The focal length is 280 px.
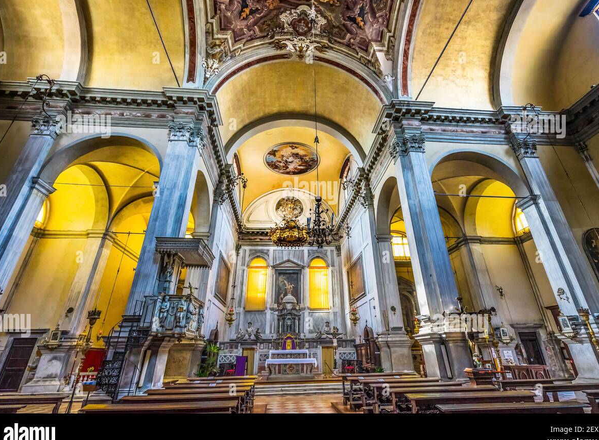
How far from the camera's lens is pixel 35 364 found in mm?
9250

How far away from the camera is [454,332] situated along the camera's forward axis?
19.8ft

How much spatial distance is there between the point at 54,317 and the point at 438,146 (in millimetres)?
13781

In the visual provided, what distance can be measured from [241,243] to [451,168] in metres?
11.6

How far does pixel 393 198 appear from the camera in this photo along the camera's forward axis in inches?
438

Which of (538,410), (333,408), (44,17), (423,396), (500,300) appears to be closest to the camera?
(538,410)

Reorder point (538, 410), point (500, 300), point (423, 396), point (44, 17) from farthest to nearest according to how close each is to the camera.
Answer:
point (500, 300), point (44, 17), point (423, 396), point (538, 410)

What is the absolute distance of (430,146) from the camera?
8.41 metres

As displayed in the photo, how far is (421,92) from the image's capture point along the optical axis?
9233 mm

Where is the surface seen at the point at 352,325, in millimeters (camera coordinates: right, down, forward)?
(2640, 5244, 13947)

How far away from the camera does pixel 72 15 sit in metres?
7.80

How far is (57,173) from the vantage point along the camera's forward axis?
753 centimetres

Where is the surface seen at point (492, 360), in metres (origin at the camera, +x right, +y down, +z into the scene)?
(4.24, 3.08, 6.06)

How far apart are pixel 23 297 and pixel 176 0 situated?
10.8 meters

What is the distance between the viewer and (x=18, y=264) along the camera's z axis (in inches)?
401

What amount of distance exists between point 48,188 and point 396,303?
10445 millimetres

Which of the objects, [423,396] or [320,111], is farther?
[320,111]

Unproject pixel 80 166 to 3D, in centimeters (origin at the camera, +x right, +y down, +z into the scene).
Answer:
(-781, -194, 1035)

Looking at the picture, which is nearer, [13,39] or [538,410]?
[538,410]

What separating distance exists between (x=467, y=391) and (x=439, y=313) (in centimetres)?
314

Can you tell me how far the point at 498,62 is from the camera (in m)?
8.79

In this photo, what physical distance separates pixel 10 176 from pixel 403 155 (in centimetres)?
989

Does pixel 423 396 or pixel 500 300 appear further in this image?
pixel 500 300
